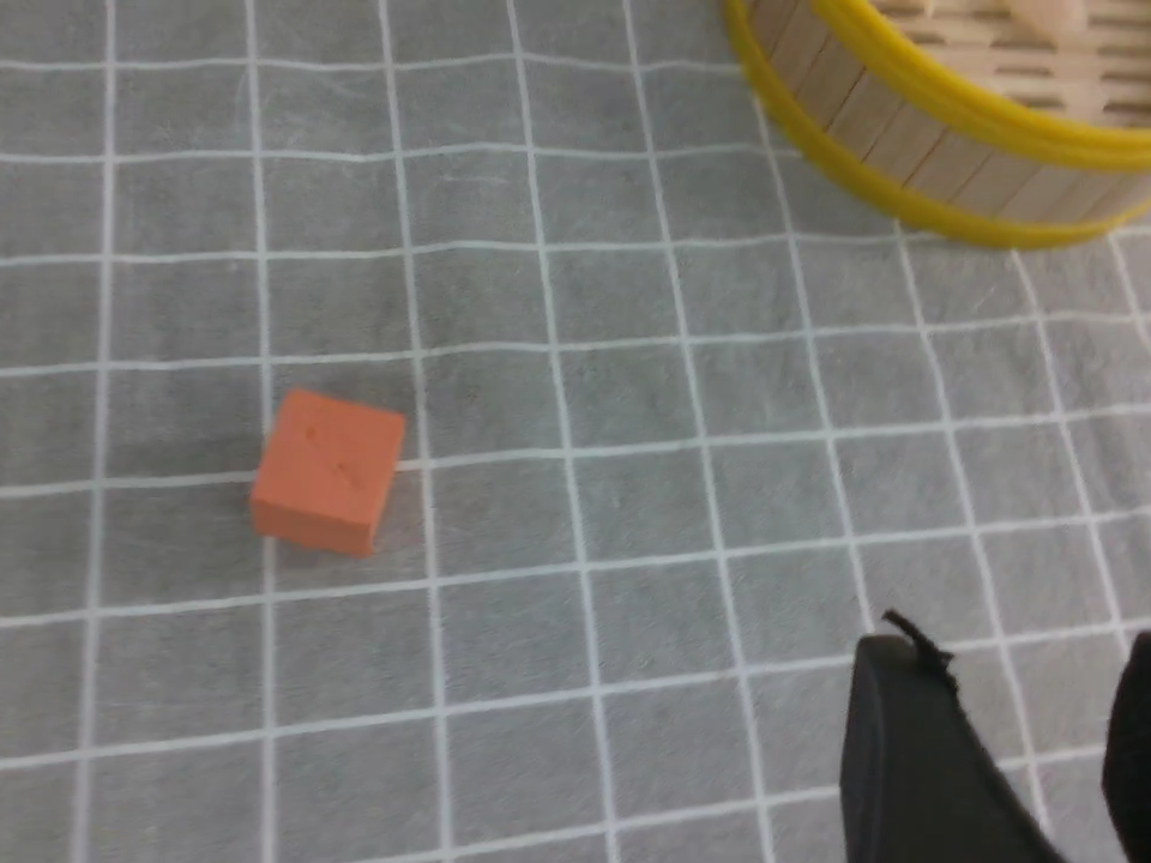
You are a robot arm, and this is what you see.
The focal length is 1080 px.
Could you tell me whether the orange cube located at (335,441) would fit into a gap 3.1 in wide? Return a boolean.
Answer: True
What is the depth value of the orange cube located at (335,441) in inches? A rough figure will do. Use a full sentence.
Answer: The distance from the camera to the orange cube located at (335,441) comes out to 13 in.
